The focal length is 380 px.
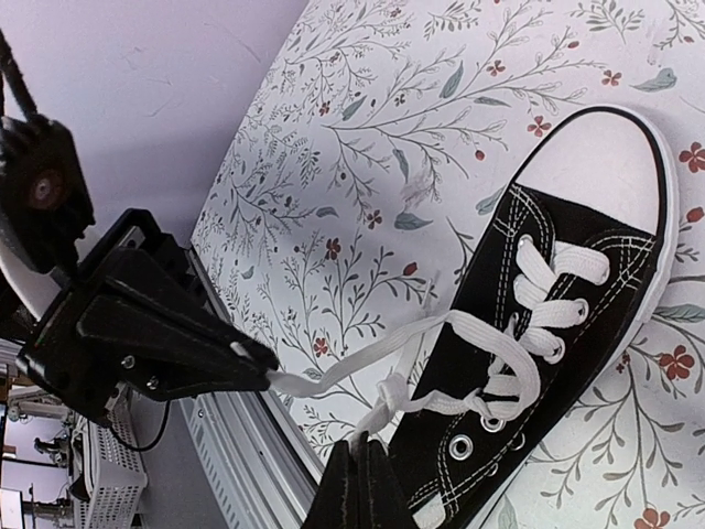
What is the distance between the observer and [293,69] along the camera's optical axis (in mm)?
459

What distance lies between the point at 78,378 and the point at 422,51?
32.5cm

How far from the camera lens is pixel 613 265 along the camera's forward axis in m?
0.115

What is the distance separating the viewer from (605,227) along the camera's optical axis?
0.117 metres

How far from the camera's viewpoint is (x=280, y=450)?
287mm

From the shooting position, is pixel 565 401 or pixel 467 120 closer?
pixel 565 401

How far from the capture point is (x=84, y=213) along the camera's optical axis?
0.115 meters

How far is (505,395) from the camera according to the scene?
120 millimetres

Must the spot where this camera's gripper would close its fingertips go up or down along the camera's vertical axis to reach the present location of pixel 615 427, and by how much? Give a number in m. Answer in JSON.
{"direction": "down", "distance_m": 0.021}

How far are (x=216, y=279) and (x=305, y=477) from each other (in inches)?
11.04

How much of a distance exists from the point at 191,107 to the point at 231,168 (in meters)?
0.163

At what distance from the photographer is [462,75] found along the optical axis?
0.243 metres

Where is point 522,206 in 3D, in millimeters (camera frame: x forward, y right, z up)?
(151, 73, 24)

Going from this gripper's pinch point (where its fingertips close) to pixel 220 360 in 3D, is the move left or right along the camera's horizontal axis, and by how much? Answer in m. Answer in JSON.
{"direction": "left", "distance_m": 0.050}

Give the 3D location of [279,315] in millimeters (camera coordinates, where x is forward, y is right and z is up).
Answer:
(331, -67, -48)

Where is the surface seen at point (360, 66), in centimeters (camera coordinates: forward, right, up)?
(34.0, 0.6, 19.5)

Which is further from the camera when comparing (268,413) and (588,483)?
(268,413)

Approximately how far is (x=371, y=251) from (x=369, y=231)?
0.053 feet

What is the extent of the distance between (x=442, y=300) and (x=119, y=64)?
592 millimetres

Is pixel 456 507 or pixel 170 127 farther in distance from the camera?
pixel 170 127

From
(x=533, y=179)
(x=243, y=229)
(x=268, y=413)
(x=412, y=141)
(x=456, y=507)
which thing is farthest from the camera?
(x=243, y=229)

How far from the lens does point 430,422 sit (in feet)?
0.525

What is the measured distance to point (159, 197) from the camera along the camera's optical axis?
597mm

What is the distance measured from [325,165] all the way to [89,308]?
25.0cm

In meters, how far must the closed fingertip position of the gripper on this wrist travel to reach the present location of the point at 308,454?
0.195

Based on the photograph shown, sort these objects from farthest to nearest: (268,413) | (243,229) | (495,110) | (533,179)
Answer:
(243,229) > (268,413) > (495,110) > (533,179)

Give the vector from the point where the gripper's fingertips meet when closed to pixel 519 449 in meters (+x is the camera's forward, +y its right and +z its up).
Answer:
(0.036, 0.066, -0.023)
